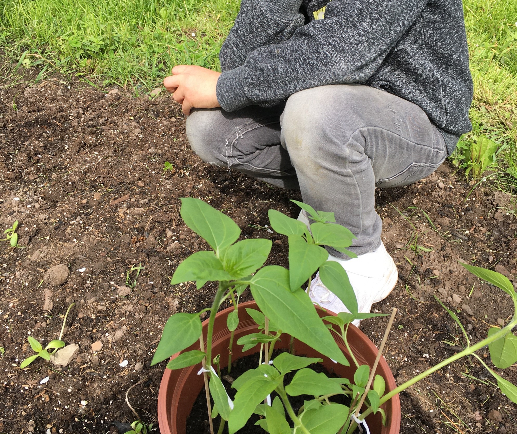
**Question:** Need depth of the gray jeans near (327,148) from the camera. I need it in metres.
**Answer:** 0.802 m

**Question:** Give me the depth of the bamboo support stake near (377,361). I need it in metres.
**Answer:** 0.609 m

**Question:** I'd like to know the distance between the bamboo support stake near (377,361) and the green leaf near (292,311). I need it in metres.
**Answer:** 0.160 m

